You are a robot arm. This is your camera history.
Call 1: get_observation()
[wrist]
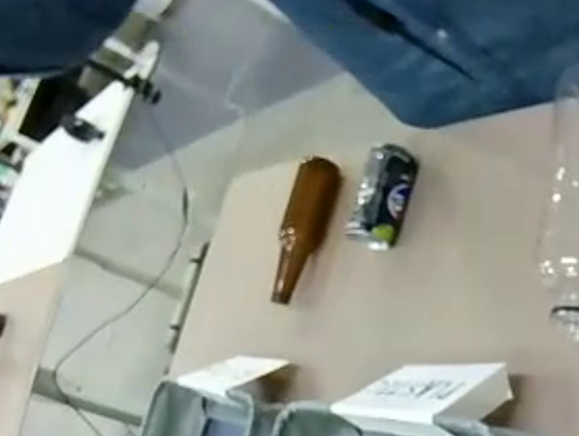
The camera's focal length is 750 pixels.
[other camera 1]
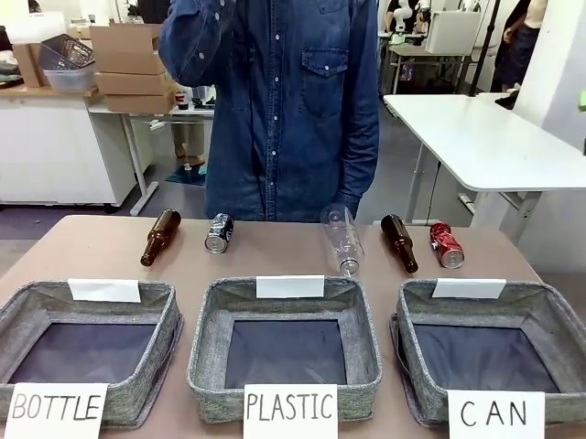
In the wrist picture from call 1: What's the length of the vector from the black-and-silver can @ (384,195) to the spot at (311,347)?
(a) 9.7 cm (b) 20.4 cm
(b) 20.4 cm
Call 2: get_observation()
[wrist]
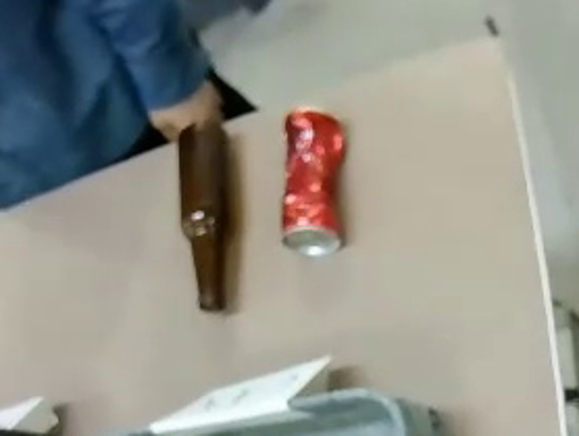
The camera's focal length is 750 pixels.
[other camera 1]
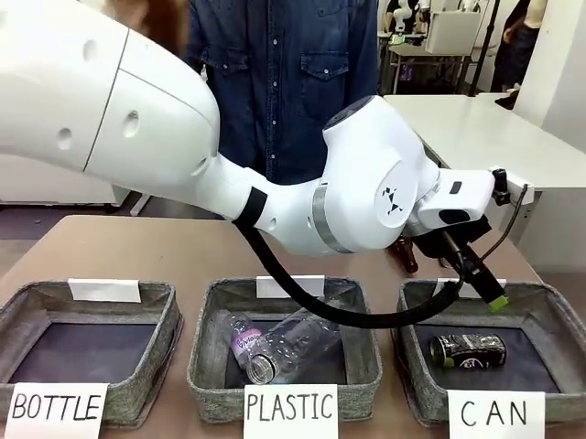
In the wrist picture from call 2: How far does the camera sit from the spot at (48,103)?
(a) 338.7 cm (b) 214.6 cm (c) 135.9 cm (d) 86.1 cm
(d) 86.1 cm
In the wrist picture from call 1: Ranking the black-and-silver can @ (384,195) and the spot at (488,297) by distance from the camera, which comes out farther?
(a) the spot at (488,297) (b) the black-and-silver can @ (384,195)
(b) the black-and-silver can @ (384,195)
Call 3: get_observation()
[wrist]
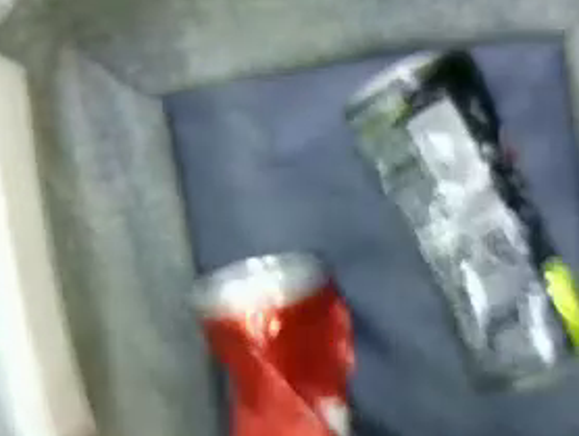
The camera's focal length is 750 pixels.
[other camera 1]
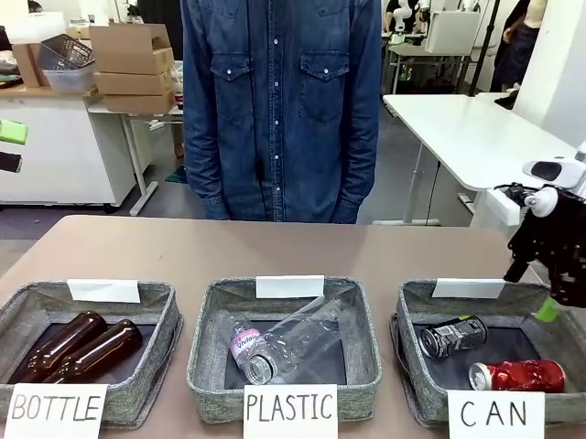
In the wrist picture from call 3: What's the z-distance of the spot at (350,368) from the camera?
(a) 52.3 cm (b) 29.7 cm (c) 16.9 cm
(b) 29.7 cm
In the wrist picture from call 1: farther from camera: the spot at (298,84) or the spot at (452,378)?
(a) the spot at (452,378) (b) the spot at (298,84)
(b) the spot at (298,84)
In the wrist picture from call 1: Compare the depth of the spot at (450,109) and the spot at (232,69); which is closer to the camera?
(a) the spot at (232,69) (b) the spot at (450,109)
(b) the spot at (450,109)
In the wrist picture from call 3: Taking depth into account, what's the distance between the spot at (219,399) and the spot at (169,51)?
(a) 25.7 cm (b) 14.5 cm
(b) 14.5 cm
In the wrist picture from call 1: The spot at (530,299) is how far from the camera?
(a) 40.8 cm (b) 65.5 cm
(b) 65.5 cm
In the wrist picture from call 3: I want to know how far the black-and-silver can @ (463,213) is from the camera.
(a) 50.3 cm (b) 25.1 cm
(b) 25.1 cm
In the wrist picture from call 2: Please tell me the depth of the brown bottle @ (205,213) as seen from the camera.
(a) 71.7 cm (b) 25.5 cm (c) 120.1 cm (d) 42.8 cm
(a) 71.7 cm
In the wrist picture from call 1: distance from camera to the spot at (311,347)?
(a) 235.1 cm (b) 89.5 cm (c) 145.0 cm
(b) 89.5 cm
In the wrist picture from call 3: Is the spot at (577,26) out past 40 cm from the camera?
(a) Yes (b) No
(b) No
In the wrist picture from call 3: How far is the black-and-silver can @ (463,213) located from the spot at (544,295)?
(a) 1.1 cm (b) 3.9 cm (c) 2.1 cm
(b) 3.9 cm
